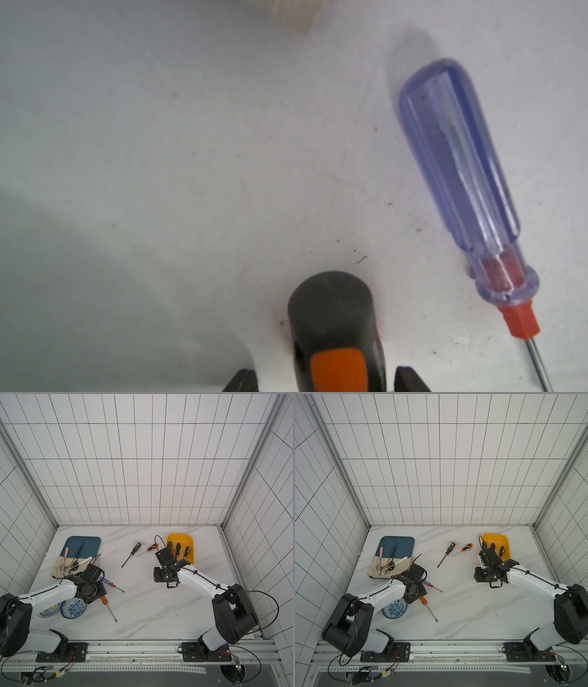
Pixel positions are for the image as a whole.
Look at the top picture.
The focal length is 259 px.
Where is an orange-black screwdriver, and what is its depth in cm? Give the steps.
Location: (336, 358)
Endpoints: (295, 373), (384, 362)
Size in pixels = √((384 - 295)² + (373 - 362)²) = 90 px
Physical size ≈ 2.7 cm
Depth = focal length × physical size / size in pixels = 259 × 2.7 / 90 = 7.8 cm
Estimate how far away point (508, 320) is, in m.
0.101
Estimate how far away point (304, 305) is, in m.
0.076
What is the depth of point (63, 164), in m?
0.067
